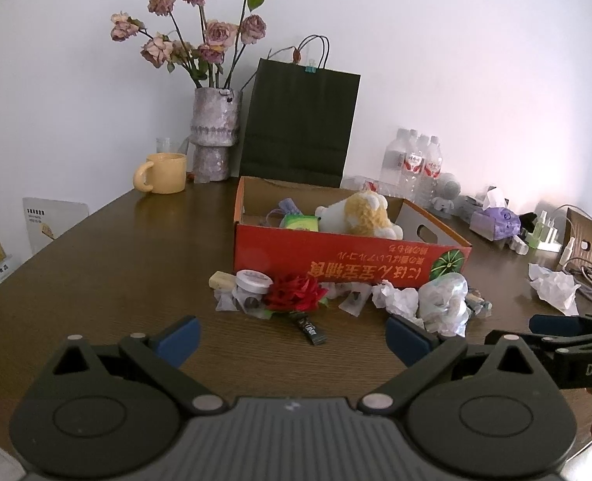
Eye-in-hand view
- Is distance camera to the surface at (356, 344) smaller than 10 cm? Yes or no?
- no
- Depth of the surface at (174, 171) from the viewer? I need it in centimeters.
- 57.8 cm
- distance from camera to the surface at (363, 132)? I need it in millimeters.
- 779 mm
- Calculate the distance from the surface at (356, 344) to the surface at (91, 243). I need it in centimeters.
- 38.5 cm
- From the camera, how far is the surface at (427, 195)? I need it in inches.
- 31.3 in
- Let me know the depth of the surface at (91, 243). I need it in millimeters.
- 353 mm
